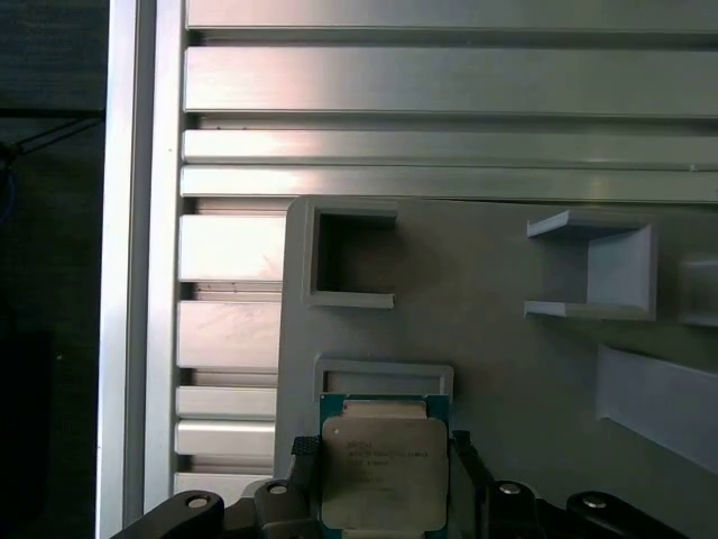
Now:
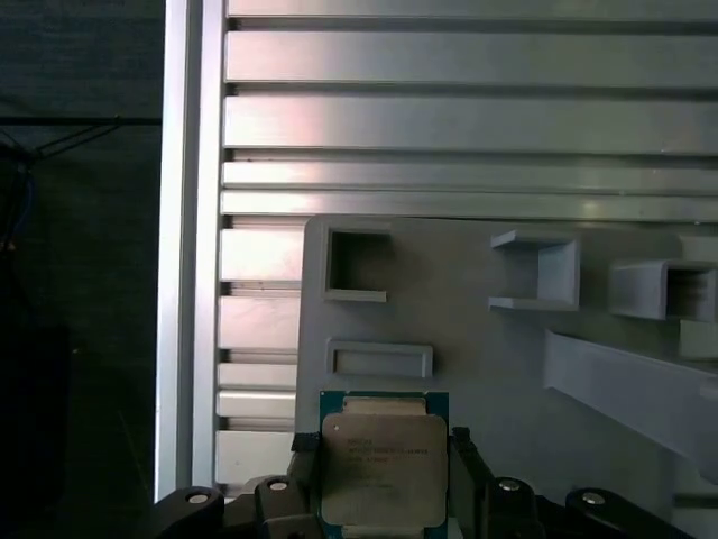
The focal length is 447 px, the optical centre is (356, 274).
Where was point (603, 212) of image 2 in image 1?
[667, 193]
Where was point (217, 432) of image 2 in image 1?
[175, 475]
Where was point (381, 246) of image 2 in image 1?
[386, 237]
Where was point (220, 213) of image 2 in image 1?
[180, 195]
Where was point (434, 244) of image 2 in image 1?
[454, 233]
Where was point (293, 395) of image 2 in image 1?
[271, 427]
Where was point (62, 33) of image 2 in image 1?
[45, 22]
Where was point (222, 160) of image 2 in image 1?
[183, 127]
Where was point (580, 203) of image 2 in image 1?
[638, 182]
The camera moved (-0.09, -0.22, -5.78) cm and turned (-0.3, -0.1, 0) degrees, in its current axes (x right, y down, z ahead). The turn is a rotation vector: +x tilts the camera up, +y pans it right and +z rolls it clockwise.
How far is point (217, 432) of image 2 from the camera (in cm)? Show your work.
Same point in image 1: (175, 475)
Lens distortion: small
Corrected for the turn = (175, 475) rotated by (0.3, 0.1, 0) degrees = (176, 472)
Shift in x = 176 - 217 = -41 px
Pixels from centre = 176 - 356 = -180 px
Depth = (focal length * move right - pixels from centre * move ahead) / shift = (447 * (-0.09) - (-180) * (-5.78)) / (-41) = (-40.23 - 1040.4) / (-41) = -1080.63 / (-41) = 26.4 cm
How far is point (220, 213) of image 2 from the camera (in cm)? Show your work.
Same point in image 1: (180, 195)
Lens distortion: small
Corrected for the turn = (180, 195) rotated by (0.3, 0.1, 0) degrees = (181, 193)
Shift in x = 181 - 220 = -39 px
Pixels from centre = 181 - 356 = -175 px
Depth = (focal length * move right - pixels from centre * move ahead) / shift = (447 * (-0.09) - (-175) * (-5.78)) / (-39) = (-40.23 - 1011.5) / (-39) = -1051.73 / (-39) = 27.0 cm
